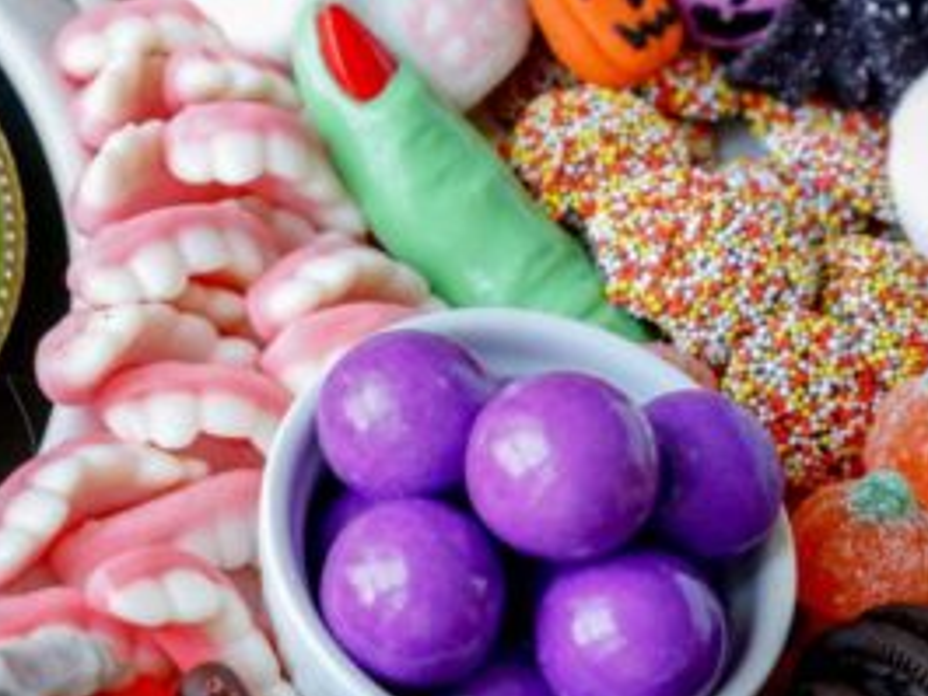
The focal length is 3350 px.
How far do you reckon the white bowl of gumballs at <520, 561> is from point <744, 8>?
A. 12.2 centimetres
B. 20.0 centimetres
A
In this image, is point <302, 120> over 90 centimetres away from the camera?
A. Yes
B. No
B
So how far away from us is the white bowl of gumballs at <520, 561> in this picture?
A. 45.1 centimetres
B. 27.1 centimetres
A
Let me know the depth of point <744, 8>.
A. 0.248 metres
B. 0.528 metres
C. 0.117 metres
B
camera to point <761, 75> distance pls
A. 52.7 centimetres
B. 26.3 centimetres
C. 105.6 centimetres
A
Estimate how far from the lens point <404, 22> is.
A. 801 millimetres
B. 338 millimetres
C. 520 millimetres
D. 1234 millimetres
C
